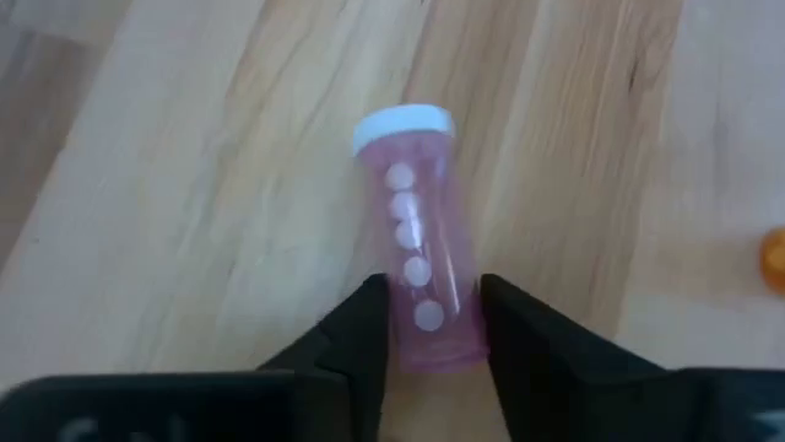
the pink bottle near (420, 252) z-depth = 0.097 m
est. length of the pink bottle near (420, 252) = 0.066 m
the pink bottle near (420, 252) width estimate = 0.024 m
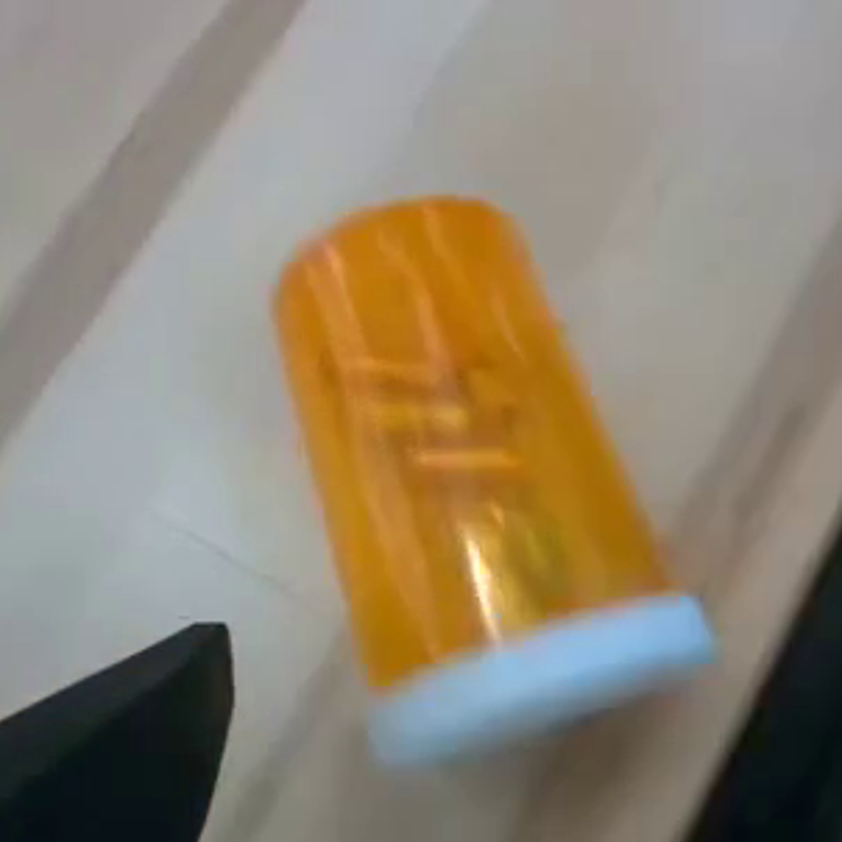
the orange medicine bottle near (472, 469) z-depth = 0.107 m
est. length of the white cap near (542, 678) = 0.041 m
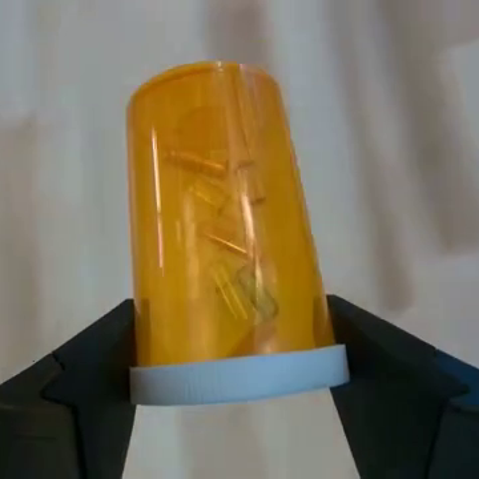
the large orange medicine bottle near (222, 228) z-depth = 0.084 m
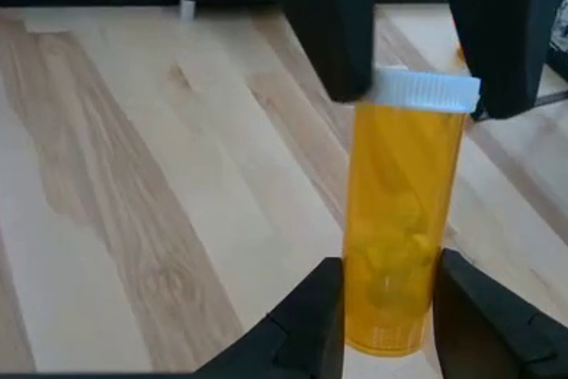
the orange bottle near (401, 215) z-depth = 0.098 m
